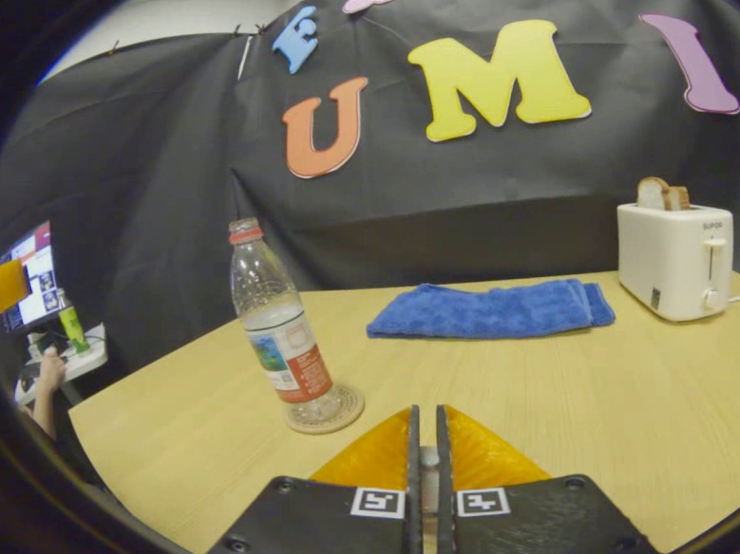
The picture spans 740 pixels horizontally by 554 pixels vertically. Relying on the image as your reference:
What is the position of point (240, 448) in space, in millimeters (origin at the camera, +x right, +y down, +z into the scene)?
(-146, 198, 251)

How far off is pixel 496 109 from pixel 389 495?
67.2cm

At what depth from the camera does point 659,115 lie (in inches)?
11.04

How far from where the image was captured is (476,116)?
20.62 inches

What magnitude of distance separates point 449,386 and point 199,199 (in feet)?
3.478

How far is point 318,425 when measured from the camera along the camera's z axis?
0.889 feet

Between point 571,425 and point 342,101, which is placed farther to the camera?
point 342,101

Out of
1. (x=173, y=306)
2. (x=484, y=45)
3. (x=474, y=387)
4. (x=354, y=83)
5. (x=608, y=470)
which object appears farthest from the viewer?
(x=173, y=306)

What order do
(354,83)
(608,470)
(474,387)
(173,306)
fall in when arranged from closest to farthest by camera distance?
(608,470) < (474,387) < (354,83) < (173,306)

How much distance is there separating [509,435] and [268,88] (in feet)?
4.306

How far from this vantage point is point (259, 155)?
0.940 metres

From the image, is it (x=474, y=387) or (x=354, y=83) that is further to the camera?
(x=354, y=83)

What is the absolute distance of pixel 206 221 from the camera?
974 mm

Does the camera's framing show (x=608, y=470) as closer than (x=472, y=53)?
Yes

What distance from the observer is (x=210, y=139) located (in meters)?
0.960

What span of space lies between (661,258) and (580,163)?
27.6 cm

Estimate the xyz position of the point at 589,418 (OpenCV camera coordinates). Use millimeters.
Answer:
(180, 143, 185)

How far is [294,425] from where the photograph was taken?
0.915 ft

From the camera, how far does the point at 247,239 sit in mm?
251

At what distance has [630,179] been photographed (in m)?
0.377

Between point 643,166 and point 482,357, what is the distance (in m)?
0.491

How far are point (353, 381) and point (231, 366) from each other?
0.817 ft

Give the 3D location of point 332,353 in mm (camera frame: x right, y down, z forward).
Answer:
(-61, 134, 462)
